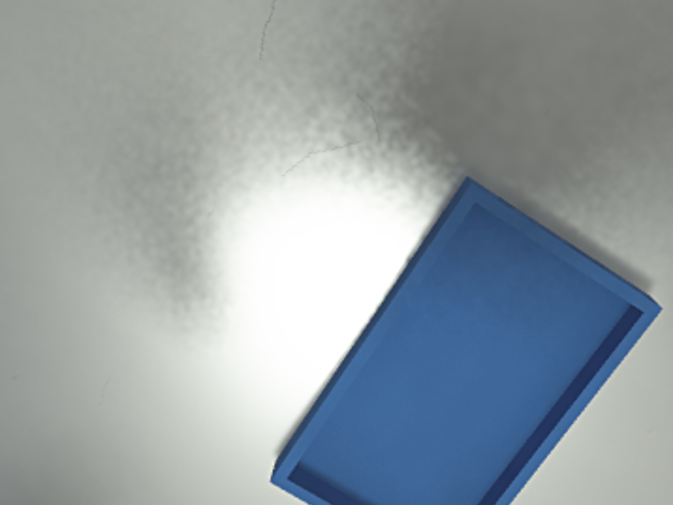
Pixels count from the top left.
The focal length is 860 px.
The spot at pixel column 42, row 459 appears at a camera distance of 0.241 m.
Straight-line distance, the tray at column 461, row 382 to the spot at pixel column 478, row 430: 0.015 m.
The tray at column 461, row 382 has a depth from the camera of 0.225 m.
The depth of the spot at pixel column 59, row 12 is 0.214 m.
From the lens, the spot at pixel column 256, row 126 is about 0.217 m away.
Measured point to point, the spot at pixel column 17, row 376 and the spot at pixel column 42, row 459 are 0.025 m apart.
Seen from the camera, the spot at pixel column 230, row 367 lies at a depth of 0.232 m.
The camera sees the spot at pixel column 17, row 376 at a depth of 0.236 m.
